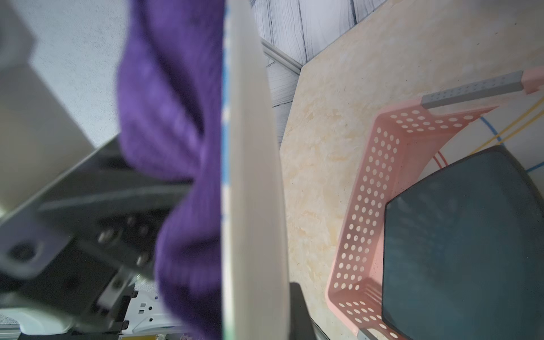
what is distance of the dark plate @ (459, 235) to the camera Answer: 18.9 centimeters
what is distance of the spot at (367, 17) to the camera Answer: 48.2 centimeters
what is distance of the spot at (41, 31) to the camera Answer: 45.9 centimeters
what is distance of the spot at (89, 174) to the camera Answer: 8.6 centimeters
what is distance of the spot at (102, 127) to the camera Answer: 52.7 centimeters
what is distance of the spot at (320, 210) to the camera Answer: 46.3 centimeters
